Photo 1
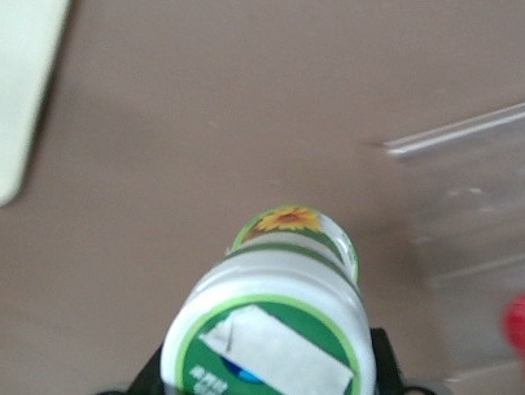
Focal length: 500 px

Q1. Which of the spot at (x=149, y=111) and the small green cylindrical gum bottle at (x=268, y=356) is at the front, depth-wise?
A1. small green cylindrical gum bottle at (x=268, y=356)

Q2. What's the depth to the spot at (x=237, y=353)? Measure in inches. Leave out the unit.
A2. 4.7

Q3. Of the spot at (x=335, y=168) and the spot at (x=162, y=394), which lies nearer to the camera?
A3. spot at (x=162, y=394)

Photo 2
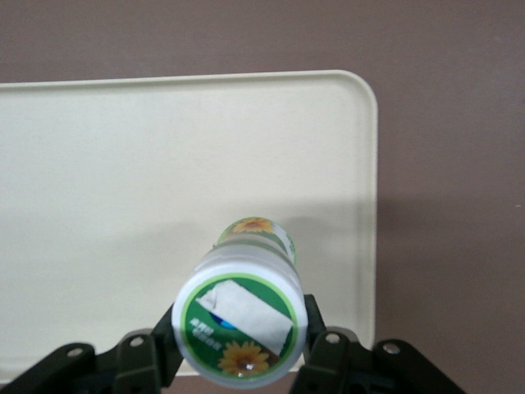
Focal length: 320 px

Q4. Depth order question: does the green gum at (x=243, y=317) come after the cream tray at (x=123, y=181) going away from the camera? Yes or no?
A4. no

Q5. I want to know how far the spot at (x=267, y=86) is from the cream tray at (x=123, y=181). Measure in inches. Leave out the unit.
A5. 5.9

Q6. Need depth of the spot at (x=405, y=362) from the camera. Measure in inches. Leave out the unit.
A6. 3.6

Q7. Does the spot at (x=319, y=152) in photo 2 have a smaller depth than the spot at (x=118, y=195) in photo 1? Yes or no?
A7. yes

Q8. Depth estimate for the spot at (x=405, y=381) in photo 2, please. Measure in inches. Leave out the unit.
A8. 3.4

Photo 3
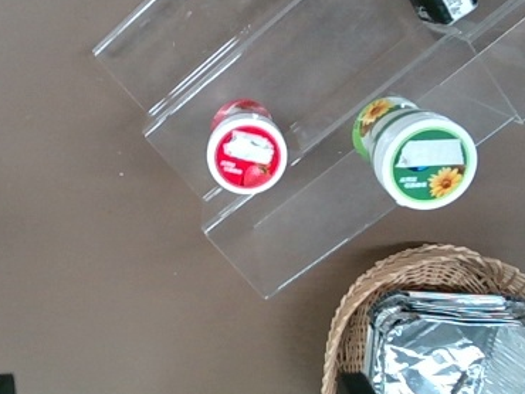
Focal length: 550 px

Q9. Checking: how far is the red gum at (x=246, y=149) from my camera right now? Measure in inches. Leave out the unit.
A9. 14.5

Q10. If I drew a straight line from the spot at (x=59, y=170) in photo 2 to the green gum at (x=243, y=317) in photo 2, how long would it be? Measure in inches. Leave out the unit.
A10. 9.8

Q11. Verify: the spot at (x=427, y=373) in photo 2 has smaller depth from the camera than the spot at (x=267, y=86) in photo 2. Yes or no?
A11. yes

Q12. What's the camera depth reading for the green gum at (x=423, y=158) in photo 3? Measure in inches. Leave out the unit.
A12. 12.4

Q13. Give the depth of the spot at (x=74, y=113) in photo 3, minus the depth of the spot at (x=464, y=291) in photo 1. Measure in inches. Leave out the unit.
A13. 3.5

